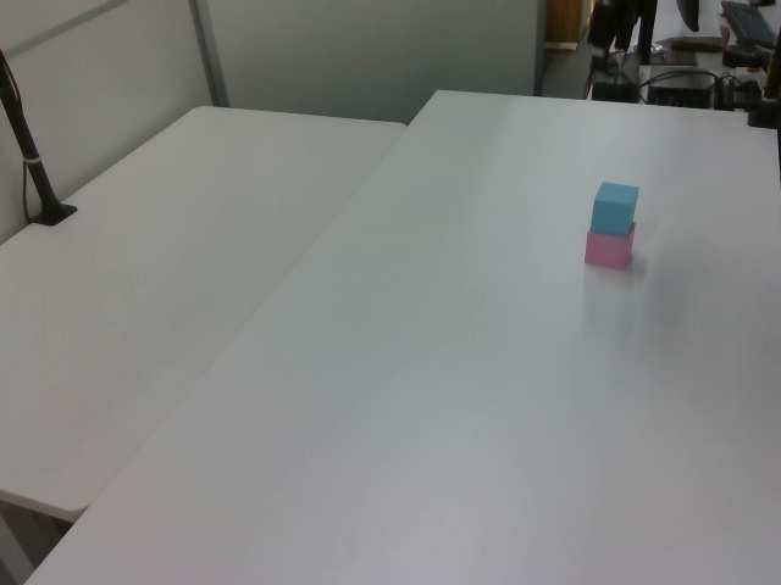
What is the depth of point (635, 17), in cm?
108.6
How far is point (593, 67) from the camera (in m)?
1.076
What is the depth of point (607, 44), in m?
1.039
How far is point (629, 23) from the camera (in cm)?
110.7
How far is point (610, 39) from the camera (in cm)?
103.9
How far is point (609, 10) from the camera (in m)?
0.999
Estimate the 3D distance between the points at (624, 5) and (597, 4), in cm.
5.4
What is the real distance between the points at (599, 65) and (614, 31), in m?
0.049
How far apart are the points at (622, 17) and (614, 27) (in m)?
0.017
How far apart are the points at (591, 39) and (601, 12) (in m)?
0.038
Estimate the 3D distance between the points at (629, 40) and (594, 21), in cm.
13.1
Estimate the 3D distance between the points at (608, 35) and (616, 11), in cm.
3.7
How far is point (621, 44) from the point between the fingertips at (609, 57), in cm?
4.4
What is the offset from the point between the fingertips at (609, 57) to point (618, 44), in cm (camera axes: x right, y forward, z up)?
2.1, 2.6, 2.9
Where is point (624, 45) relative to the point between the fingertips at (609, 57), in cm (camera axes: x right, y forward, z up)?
2.9, 2.1, 2.5
